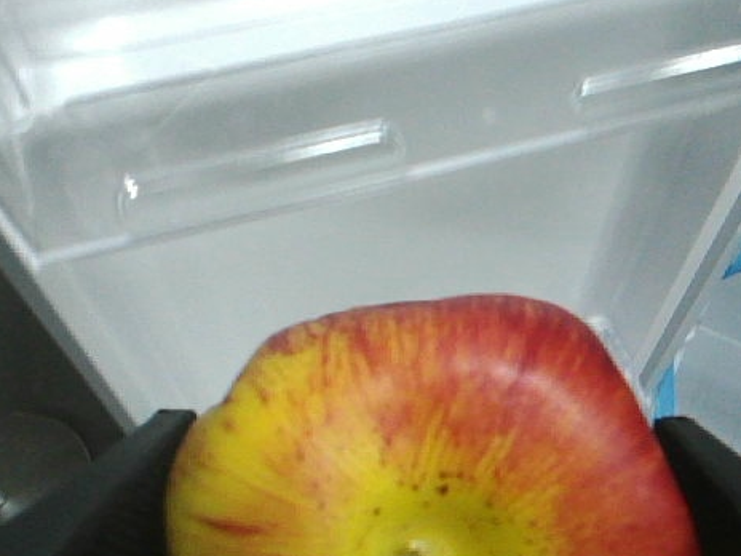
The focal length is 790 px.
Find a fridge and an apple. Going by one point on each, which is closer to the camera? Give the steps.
Fridge: at (213, 131), depth: about 23.6 cm
Apple: at (425, 491), depth: about 9.4 cm
Comparison: 9.4 < 23.6
Closer: apple
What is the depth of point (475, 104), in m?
0.25
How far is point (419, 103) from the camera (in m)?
0.25
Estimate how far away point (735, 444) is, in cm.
120.0
